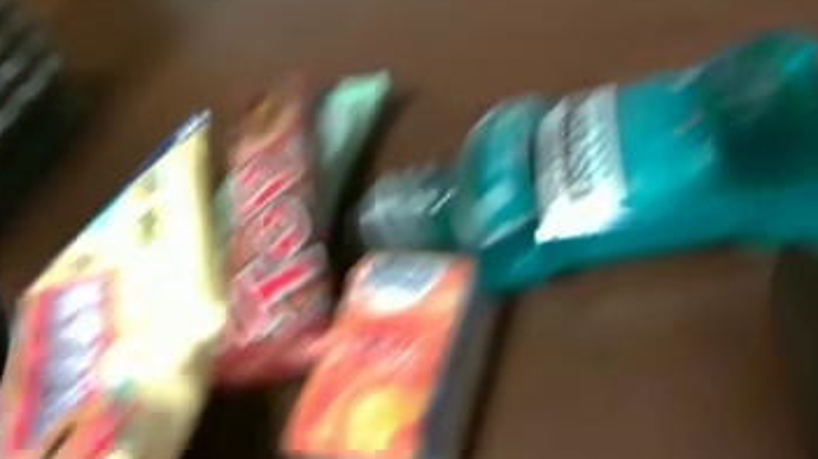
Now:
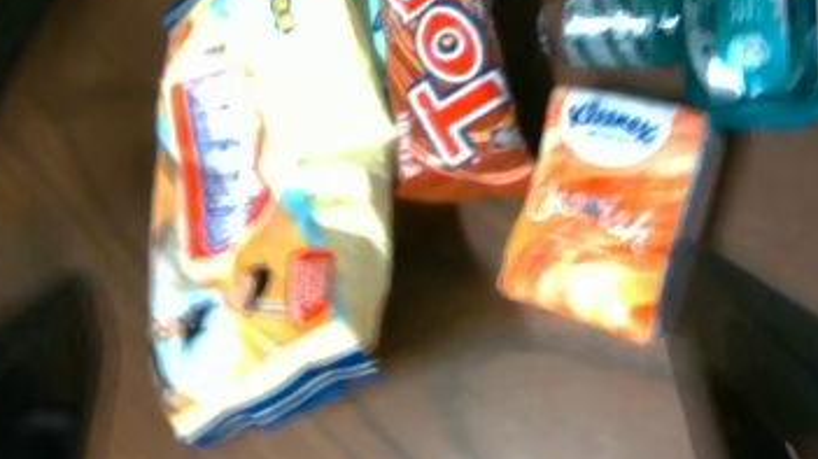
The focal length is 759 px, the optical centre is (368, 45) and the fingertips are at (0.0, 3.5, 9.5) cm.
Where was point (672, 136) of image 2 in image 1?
[444, 278]
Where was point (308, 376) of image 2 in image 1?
out of view
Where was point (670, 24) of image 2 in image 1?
[449, 193]
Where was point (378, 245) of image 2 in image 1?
[186, 408]
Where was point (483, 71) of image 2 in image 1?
[303, 248]
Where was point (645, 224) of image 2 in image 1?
[412, 354]
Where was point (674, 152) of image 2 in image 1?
[444, 290]
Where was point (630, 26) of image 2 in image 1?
[421, 199]
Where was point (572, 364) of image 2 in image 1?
out of view
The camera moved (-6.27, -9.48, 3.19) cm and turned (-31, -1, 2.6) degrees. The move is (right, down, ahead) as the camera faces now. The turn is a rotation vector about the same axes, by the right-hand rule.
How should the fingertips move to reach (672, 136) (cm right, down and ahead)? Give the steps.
In image 1: (444, 278)
Lens distortion: small
Corrected for the turn = (444, 278) rotated by (31, 1, -2.6) degrees = (457, -147)
Parallax in y = -147 - 136 = -283 px
Pixels from centre = -147 - 45 = -192 px
Depth = (focal length * move down - pixels from centre * move ahead) / parallax = (759 * (-9.48) - (-192) * 3.19) / (-283) = (-7195.32 - (-612.48)) / (-283) = -6582.84 / (-283) = 23.3 cm
Right of the camera = (x - centre x) * depth / focal length = (672 - 368) * 23.3 / 759 = 9.3 cm
Down from the camera = (y - centre y) * depth / focal length = (136 - 45) * 23.3 / 759 = 2.8 cm
Offset = (right, down, depth) - fingertips = (9.3, 2.8, 23.3) - (0.0, 3.5, 9.5) = (9.3, -0.7, 13.8) cm
Between the fingers? no
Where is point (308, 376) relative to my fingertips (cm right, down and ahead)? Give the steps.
In image 1: out of view, so can't triangulate
Depth by eye ~ 24.5 cm
Right of the camera = (x - centre x) * depth / focal length = (308 - 368) * 24.5 / 759 = -1.9 cm
Down from the camera = (y - centre y) * depth / focal length = (376 - 45) * 24.5 / 759 = 10.7 cm
Offset = (right, down, depth) - fingertips = (-1.9, 10.7, 24.5) - (0.0, 3.5, 9.5) = (-1.9, 7.2, 15.0) cm
Between the fingers? no
